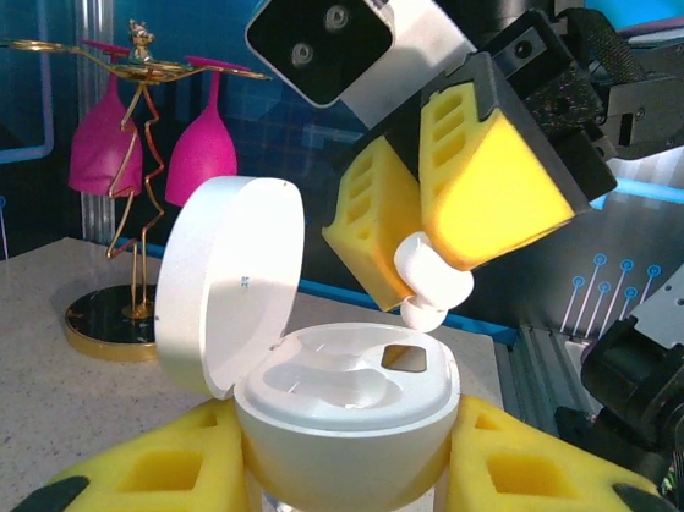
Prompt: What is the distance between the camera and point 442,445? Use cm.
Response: 7.4 cm

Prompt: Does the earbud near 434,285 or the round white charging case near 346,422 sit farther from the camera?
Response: the earbud

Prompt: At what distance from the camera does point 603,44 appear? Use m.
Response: 0.227 m

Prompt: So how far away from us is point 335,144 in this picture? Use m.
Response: 0.713 m

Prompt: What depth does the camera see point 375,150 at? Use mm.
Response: 163 mm

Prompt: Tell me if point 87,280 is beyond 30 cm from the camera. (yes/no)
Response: yes

